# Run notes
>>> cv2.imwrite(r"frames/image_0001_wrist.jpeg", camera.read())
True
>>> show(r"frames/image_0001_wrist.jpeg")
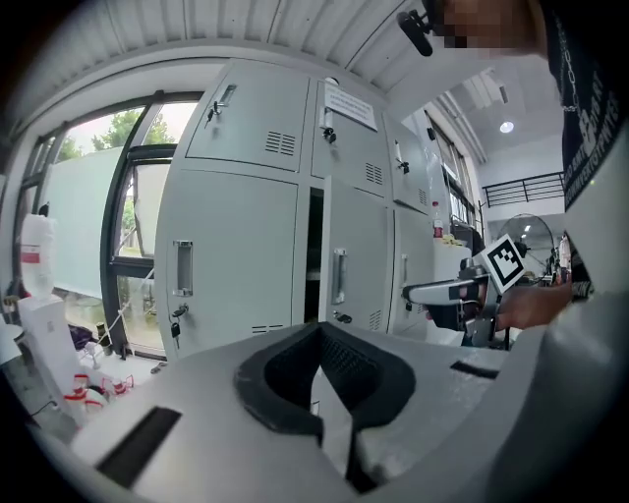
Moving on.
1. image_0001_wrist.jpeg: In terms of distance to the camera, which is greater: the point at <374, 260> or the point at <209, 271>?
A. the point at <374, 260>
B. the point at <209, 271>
A
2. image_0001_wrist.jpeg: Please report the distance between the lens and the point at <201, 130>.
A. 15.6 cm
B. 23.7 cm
B
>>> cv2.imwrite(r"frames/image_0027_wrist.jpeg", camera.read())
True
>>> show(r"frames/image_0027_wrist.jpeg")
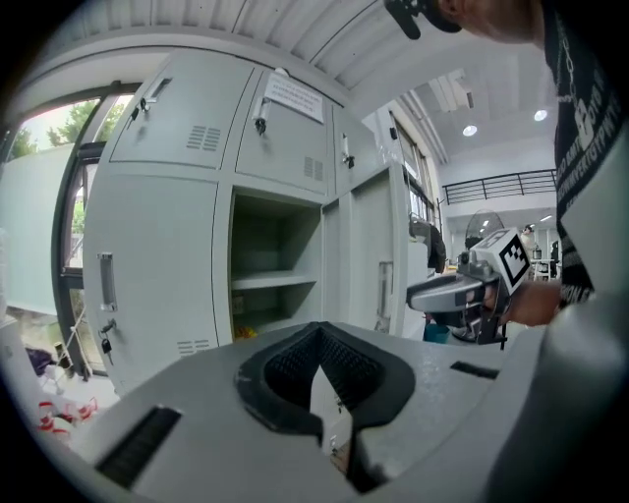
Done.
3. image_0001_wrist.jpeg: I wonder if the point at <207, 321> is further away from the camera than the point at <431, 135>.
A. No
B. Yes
A
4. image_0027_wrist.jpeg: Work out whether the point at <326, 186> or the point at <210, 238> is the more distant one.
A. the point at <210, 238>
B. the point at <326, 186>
B
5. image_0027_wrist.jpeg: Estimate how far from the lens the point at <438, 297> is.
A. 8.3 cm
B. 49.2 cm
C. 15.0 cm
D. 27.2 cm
C
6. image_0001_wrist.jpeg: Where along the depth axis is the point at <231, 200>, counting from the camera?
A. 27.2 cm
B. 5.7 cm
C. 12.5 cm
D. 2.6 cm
A
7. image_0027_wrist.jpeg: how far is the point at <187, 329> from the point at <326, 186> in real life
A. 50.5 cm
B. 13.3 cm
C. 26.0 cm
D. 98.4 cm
A
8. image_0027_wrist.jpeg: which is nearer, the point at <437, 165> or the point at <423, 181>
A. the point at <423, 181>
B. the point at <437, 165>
A
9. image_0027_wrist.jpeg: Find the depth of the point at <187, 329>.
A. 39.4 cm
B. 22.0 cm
B
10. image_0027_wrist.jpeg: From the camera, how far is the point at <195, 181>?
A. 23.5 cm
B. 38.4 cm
A
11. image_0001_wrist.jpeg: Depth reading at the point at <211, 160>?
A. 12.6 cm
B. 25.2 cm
B
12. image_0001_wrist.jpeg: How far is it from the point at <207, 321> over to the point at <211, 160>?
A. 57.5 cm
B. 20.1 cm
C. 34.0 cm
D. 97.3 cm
C
